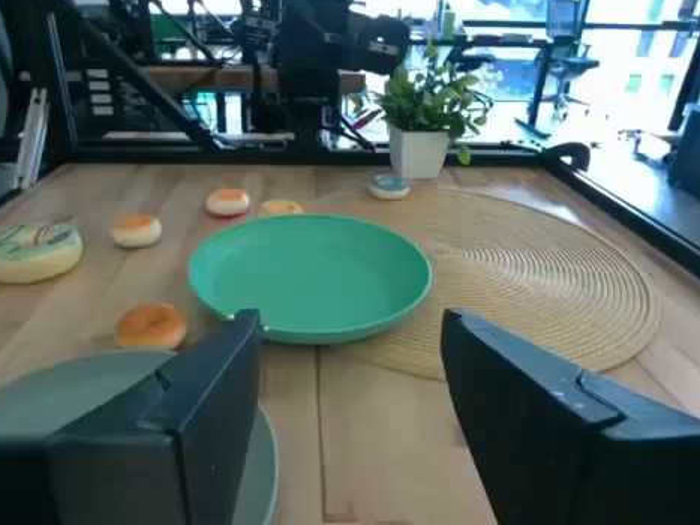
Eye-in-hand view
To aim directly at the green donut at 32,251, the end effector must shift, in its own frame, down.
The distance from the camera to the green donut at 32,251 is 41.9 cm.
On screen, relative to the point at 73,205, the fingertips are lower.
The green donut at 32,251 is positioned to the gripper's left.
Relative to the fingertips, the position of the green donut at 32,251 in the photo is higher.
